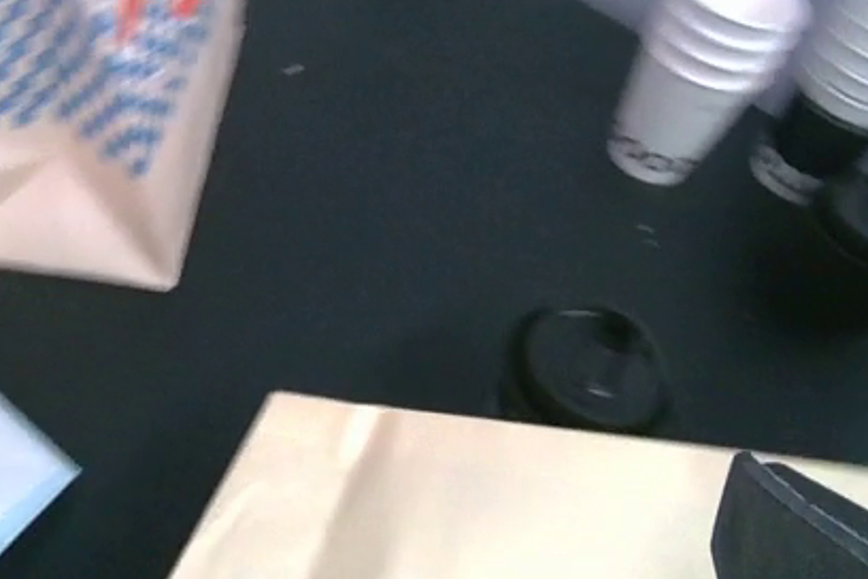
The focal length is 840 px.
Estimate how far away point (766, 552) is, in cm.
8.4
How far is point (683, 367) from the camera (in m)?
0.546
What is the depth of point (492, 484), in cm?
30.8
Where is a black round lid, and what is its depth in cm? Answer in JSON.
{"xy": [586, 367], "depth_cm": 40.9}
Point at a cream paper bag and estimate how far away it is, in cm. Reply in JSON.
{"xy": [388, 565], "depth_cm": 29.9}
